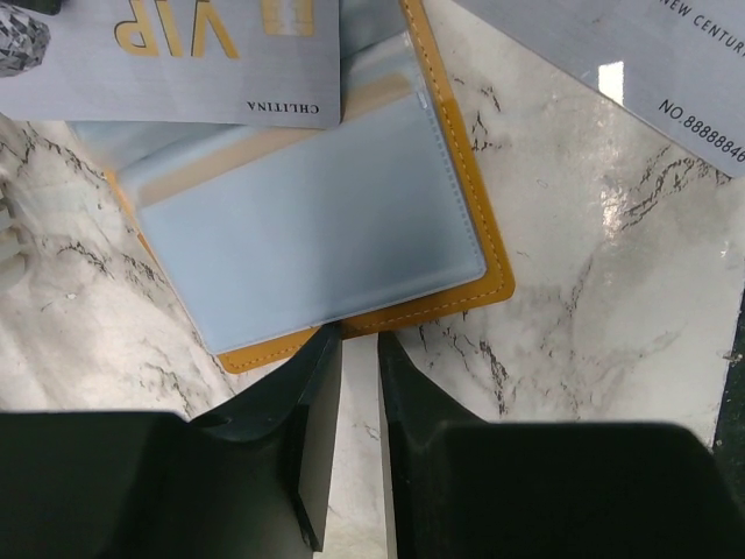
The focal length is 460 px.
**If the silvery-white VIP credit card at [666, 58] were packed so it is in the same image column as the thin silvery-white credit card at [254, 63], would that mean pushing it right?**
no

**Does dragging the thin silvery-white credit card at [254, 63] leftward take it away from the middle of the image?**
yes

